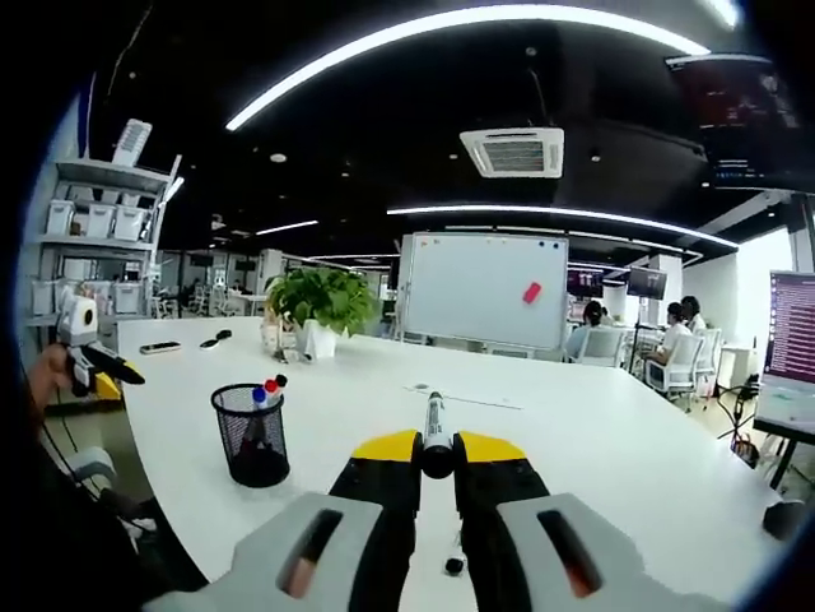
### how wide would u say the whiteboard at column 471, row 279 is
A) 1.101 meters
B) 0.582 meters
B

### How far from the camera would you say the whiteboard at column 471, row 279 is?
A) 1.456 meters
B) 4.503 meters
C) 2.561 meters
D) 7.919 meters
A

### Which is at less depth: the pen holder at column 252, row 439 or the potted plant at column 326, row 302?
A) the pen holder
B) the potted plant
A

